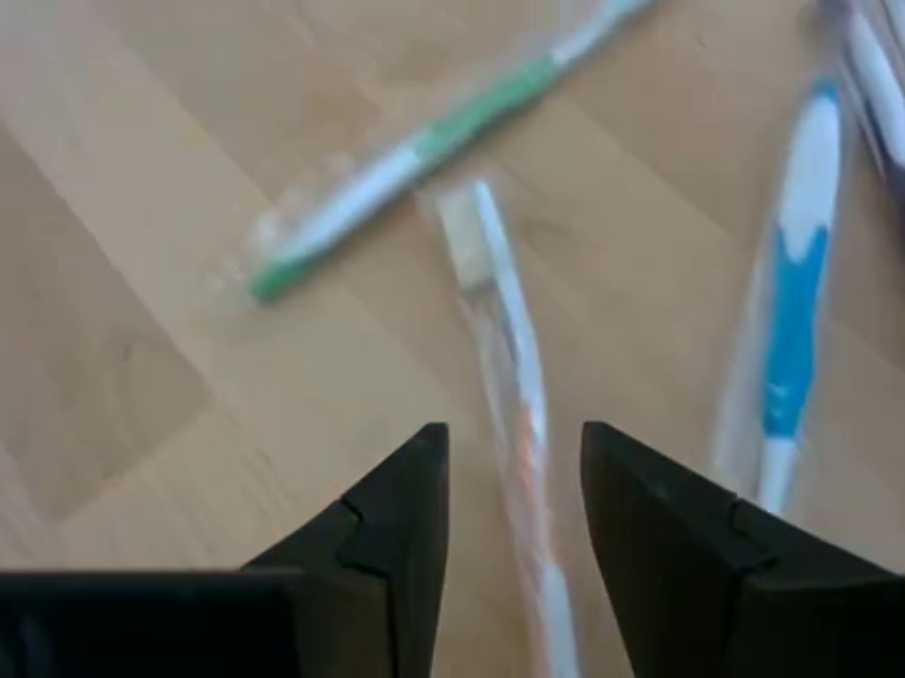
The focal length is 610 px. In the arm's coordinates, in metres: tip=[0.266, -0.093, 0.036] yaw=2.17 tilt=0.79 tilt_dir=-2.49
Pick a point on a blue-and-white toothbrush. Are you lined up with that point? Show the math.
Blue-and-white toothbrush: pixel (804, 217)
Spot straight below the gripper: (505, 490)
Error right in the image ~ 0.085 m
Error up in the image ~ 0.074 m
Image right, in the arm's axes = (cos(yaw), sin(yaw)) = (cos(2.17), sin(2.17)) = (-0.564, 0.826)
Image up, in the arm's axes = (-sin(yaw), cos(yaw)) = (-0.826, -0.564)
Move = error right * image right + error up * image up = 0.085 * (-0.564, 0.826) + 0.074 * (-0.826, -0.564) = (-0.109, 0.028) m
Target = tip + move = (0.266, -0.093) + (-0.109, 0.028) = (0.157, -0.065) m
Length of the move = sqrt((-0.109)**2 + 0.028**2) = 0.113 m
Lined up (within 0.02 m)? 0.113 >= 0.02, so no
